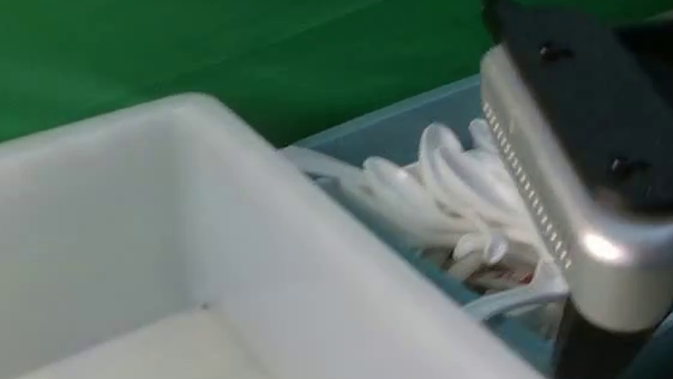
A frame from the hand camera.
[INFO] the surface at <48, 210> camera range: 27 inches
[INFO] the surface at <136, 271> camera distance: 29 inches
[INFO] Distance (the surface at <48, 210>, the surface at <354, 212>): 8 inches
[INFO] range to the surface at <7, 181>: 26 inches
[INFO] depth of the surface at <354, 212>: 28 inches
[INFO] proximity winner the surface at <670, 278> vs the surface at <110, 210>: the surface at <670, 278>
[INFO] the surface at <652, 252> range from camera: 8 inches
